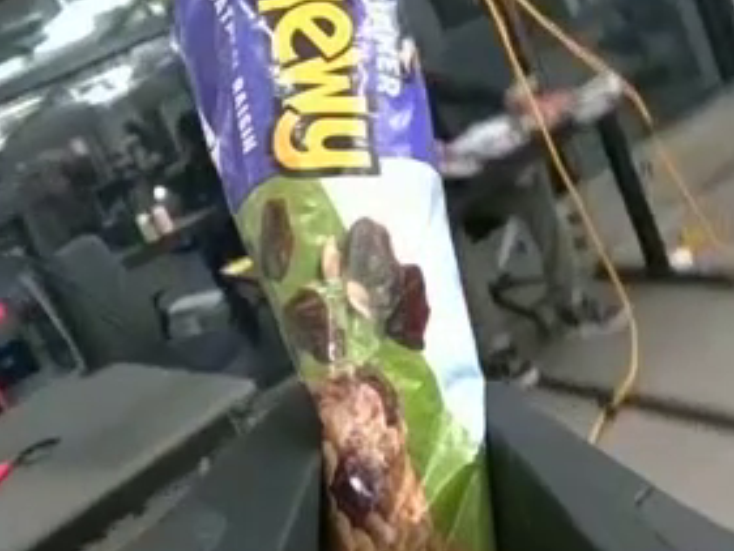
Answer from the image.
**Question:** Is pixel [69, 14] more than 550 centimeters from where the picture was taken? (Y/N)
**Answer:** N

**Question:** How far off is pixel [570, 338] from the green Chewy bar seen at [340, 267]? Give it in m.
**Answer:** Roughly 3.113 meters.

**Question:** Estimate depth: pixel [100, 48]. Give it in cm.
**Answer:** Its depth is about 334.5 centimeters.

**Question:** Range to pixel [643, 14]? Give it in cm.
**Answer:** Maybe 467.7 centimeters.

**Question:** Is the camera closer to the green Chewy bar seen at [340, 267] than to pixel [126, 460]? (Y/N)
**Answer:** Y

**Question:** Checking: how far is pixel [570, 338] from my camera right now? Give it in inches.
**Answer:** 122.4 inches or so.

